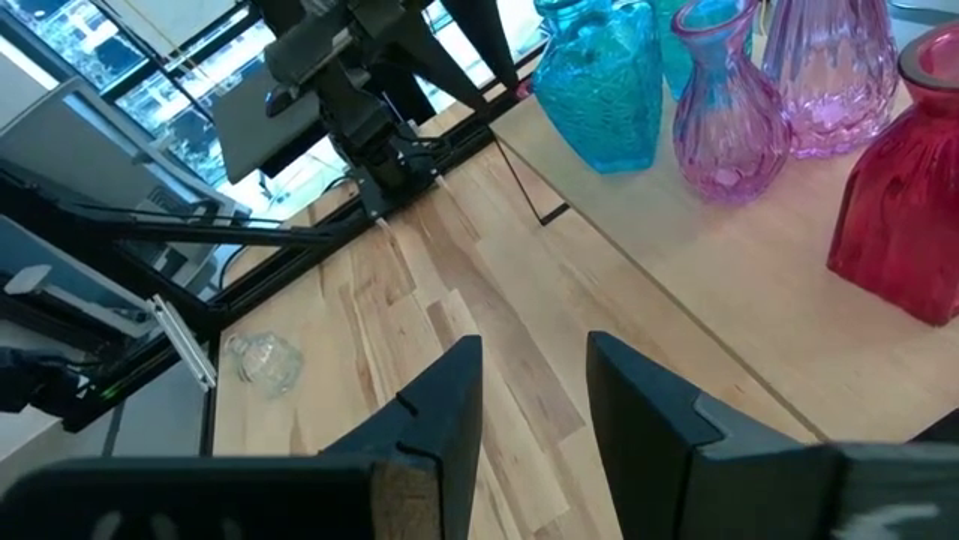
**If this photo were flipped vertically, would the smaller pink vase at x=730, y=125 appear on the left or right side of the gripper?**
right

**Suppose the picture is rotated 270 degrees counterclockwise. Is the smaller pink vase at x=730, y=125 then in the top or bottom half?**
bottom

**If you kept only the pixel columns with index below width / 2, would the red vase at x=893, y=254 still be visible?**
no

